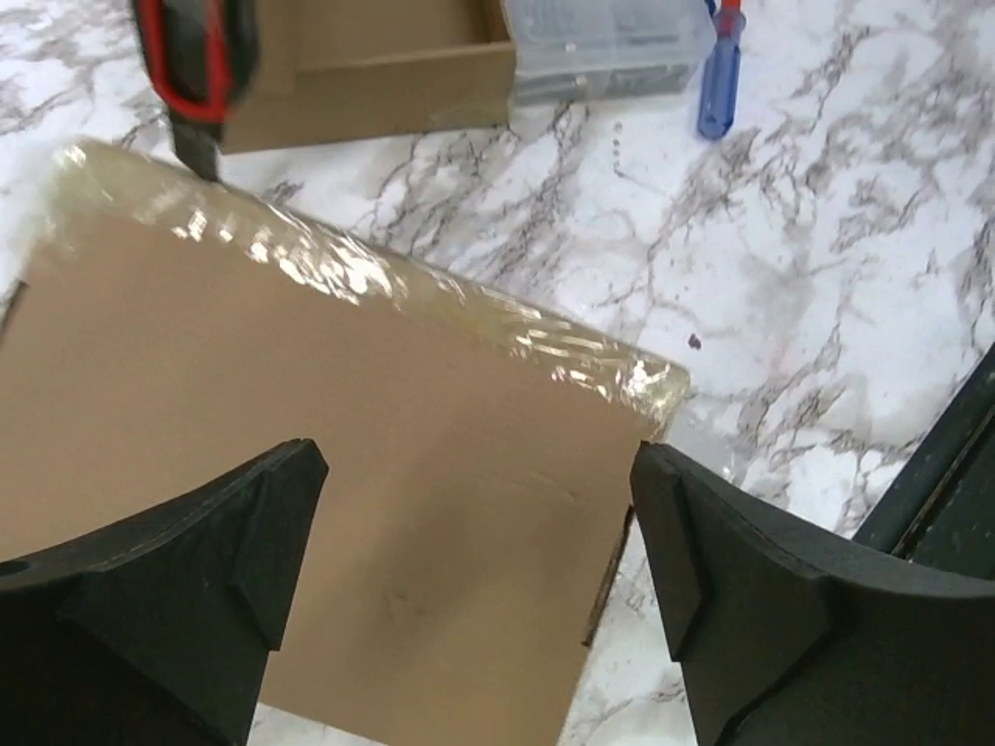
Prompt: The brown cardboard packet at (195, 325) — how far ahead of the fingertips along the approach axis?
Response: 8.7 cm.

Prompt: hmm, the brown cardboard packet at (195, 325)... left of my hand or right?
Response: Left.

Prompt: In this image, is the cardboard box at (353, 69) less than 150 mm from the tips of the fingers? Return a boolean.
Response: False

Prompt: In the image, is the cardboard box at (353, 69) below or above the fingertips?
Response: Above.

